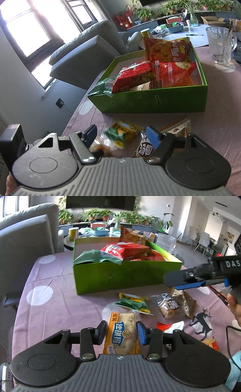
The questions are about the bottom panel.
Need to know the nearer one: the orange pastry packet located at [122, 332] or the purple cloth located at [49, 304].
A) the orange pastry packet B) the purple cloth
A
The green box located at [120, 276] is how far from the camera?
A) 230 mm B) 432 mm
A
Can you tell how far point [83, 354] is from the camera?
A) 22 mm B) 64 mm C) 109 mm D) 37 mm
B
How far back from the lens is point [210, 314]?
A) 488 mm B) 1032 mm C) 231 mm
C
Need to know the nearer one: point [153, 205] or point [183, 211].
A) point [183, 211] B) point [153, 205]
B
